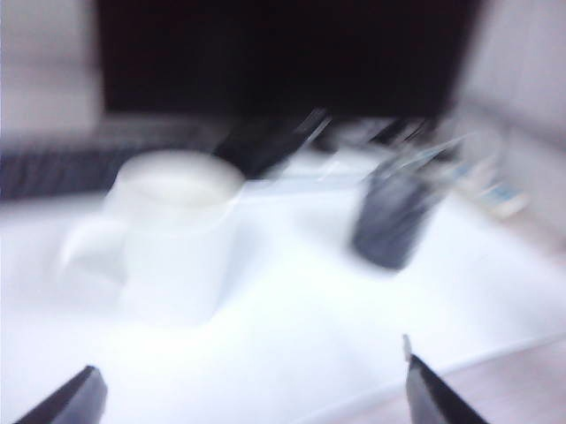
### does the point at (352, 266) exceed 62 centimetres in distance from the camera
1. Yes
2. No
2

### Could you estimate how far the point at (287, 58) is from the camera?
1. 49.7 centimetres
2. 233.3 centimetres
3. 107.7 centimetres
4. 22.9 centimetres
1

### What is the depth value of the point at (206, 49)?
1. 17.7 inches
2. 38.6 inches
1

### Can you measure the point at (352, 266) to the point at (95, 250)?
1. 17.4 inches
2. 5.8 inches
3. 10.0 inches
3

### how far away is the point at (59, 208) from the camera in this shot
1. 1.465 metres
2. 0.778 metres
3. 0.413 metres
3

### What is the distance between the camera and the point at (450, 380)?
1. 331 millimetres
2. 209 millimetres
1

